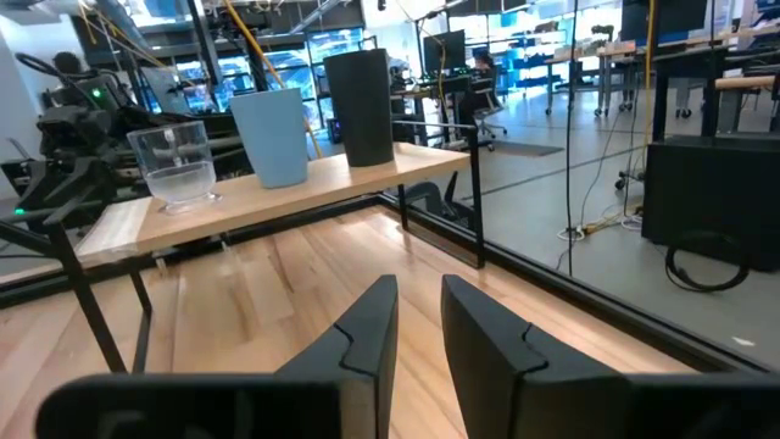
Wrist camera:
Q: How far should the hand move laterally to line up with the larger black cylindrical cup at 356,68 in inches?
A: 1.8 left
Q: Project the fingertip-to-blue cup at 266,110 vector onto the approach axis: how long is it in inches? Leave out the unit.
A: 12.9
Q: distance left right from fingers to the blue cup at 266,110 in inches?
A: 5.4 left
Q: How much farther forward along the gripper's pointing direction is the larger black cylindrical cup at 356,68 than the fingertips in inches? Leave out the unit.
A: 15.2
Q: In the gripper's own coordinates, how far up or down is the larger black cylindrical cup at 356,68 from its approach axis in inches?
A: 2.4 up
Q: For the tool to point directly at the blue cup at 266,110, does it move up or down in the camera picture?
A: up
